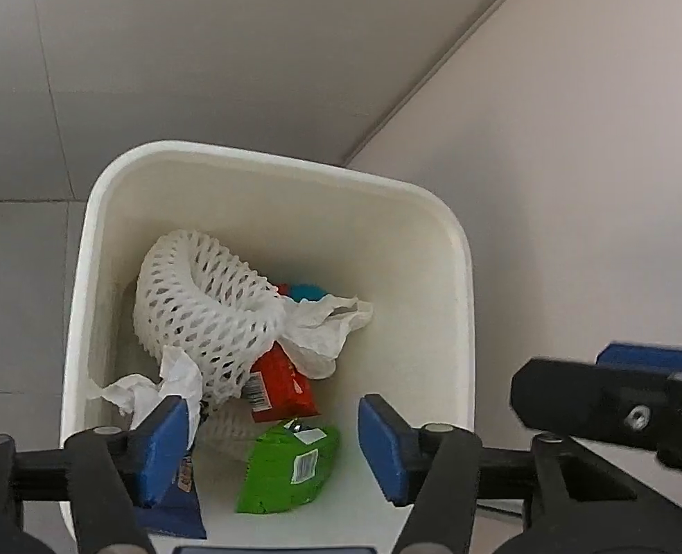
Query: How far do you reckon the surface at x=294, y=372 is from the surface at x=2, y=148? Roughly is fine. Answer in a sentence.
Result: Between the surface at x=294, y=372 and the surface at x=2, y=148, the distance is 0.39 m.
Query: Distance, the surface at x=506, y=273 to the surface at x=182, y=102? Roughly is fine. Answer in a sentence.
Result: The distance of the surface at x=506, y=273 from the surface at x=182, y=102 is about 0.31 m.
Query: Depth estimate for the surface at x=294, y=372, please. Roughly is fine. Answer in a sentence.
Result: The distance from the camera to the surface at x=294, y=372 comes out to 0.35 m.
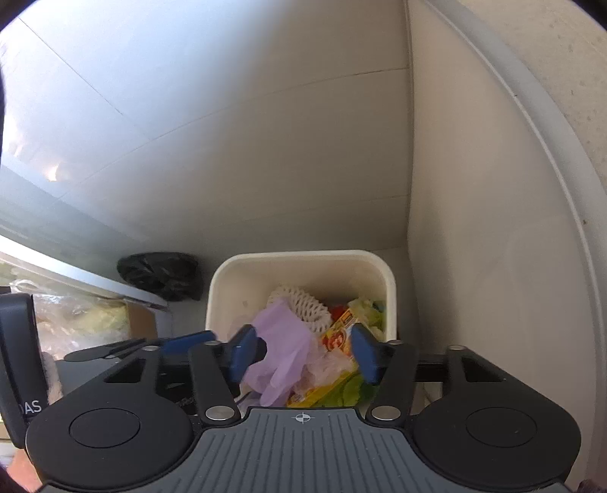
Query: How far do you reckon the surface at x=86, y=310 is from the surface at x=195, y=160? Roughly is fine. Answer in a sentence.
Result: Between the surface at x=86, y=310 and the surface at x=195, y=160, the distance is 0.58 m.
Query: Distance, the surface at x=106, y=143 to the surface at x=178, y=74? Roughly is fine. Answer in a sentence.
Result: The distance of the surface at x=106, y=143 from the surface at x=178, y=74 is about 0.19 m.
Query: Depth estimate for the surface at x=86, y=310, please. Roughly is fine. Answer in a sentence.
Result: The distance from the camera to the surface at x=86, y=310 comes out to 0.62 m.
